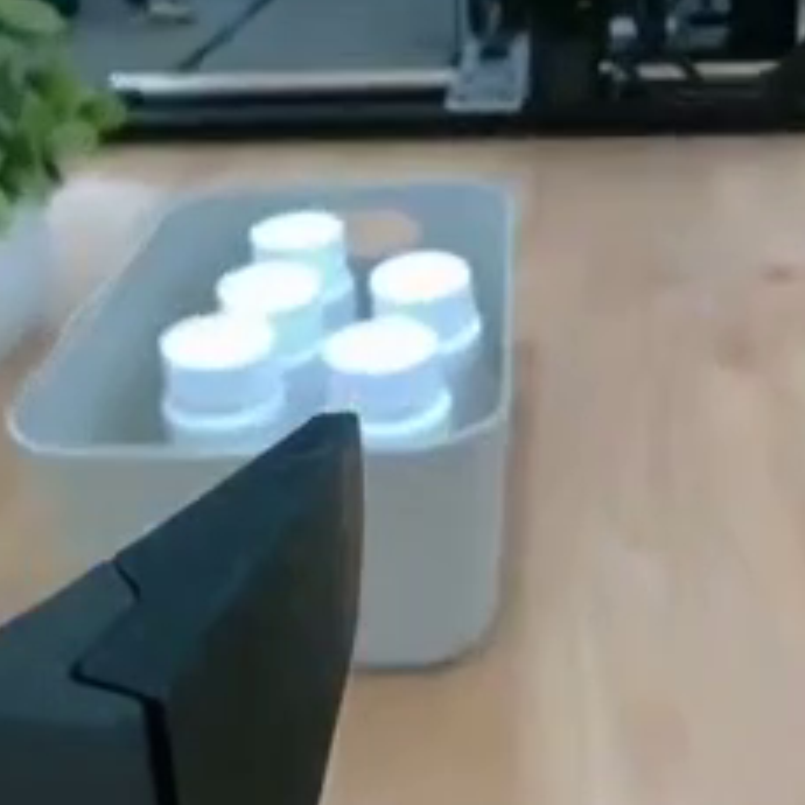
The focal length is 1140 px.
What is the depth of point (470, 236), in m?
0.465
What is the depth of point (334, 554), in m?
0.091
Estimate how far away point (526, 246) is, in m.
0.598
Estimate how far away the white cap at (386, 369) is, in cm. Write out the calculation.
Physical size: about 3.3 cm
Edges: (330, 378), (437, 362)
Apparent size = sqrt((437 - 330)^2 + (378 - 362)^2) = 108 px
Depth = focal length * physical size / apparent size = 1140 * 3.3 / 108 = 34.8 cm
